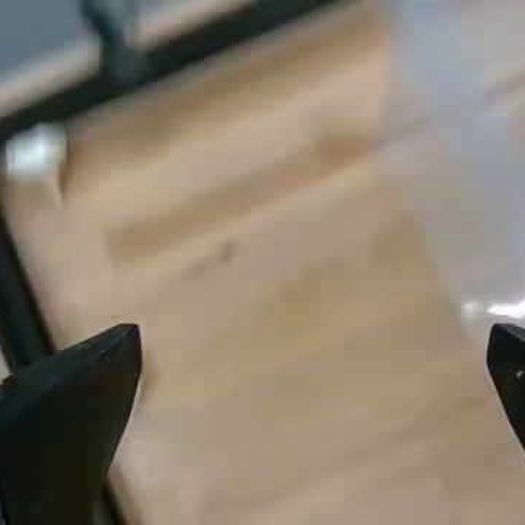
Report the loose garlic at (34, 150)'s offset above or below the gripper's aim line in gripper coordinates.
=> 0.026 m up
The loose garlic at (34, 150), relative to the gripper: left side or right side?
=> Left
